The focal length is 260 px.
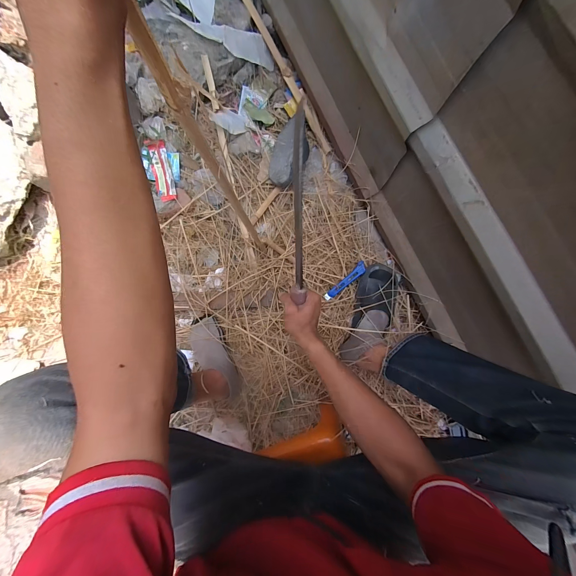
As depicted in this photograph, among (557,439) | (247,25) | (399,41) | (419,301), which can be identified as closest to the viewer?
(557,439)

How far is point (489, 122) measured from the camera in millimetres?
423

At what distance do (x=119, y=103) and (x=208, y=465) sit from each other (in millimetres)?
445

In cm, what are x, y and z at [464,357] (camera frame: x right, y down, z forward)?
(37.0, 14.5, 53.4)

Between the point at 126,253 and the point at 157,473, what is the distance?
0.564 feet

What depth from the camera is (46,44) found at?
0.123 m

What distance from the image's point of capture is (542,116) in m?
0.355

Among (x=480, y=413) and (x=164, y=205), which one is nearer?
(x=480, y=413)

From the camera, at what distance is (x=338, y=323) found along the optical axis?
0.783 metres

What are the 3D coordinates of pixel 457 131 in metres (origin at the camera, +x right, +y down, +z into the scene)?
(0.317, -0.292, 0.477)

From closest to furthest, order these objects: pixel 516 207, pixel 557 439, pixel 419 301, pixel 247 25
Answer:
pixel 557 439 → pixel 516 207 → pixel 419 301 → pixel 247 25

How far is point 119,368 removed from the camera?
198 millimetres

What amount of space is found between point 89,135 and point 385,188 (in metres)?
0.723

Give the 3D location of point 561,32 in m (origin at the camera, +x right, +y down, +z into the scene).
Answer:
(0.323, -0.302, 0.302)

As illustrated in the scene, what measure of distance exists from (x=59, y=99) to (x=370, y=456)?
50.8 cm

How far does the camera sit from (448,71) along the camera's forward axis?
1.418ft

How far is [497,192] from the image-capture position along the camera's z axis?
457 mm

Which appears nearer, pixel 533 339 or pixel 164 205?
pixel 533 339

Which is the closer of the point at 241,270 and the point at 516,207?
the point at 516,207

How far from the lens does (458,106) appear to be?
455mm

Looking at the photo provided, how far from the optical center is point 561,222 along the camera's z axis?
0.394 m

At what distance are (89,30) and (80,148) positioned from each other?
5.5 cm

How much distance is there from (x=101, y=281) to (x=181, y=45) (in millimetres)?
977
